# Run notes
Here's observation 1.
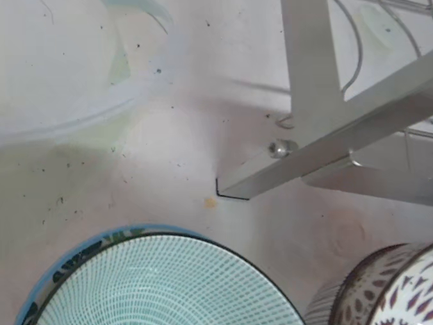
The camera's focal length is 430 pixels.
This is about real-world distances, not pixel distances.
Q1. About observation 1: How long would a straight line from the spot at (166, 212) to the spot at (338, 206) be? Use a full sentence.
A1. Taking depth into account, the spot at (166, 212) and the spot at (338, 206) are 111 mm apart.

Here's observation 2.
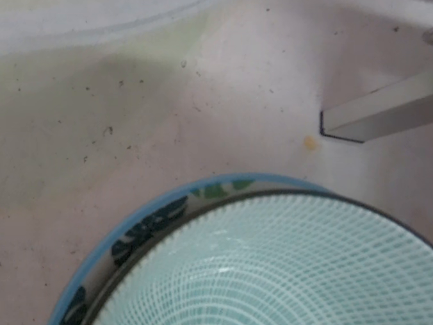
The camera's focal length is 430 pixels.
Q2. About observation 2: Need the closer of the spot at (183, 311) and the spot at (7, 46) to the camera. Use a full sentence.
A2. The spot at (183, 311) and the spot at (7, 46) differ in depth, and the closer of them is the spot at (183, 311).

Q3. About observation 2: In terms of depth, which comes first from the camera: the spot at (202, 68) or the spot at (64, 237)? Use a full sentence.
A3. In the comparison between the spot at (202, 68) and the spot at (64, 237), the closer to the camera is the spot at (64, 237).

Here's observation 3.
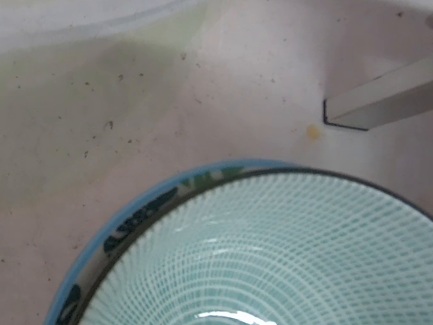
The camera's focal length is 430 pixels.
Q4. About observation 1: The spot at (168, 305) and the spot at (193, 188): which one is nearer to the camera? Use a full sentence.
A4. Looking at the spot at (168, 305) and the spot at (193, 188), what sits nearer the lens is the spot at (168, 305).

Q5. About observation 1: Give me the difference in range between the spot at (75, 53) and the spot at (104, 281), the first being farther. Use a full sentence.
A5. The spot at (75, 53) is farther from the camera than the spot at (104, 281) by 68 mm.

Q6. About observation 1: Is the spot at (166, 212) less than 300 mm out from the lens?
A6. Yes

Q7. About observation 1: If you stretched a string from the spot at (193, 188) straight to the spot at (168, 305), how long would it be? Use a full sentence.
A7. The straight-line distance between the spot at (193, 188) and the spot at (168, 305) is 72 mm.

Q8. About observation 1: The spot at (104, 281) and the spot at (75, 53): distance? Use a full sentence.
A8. Between the spot at (104, 281) and the spot at (75, 53), the distance is 132 mm.

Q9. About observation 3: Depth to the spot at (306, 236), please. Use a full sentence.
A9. In camera coordinates, the spot at (306, 236) has a depth of 133 mm.

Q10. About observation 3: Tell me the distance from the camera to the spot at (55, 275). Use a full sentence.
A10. Seen from the camera, the spot at (55, 275) lies at a depth of 146 mm.

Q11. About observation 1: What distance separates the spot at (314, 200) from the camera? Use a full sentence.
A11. The spot at (314, 200) appears at a camera distance of 295 mm.

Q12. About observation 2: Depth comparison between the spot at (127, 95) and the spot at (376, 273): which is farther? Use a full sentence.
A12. Between the spot at (127, 95) and the spot at (376, 273), the one lying at greater depth is the spot at (127, 95).

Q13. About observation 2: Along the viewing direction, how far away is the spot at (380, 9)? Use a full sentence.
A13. The camera sees the spot at (380, 9) at a depth of 234 mm.

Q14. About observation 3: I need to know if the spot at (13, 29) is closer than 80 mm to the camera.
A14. No

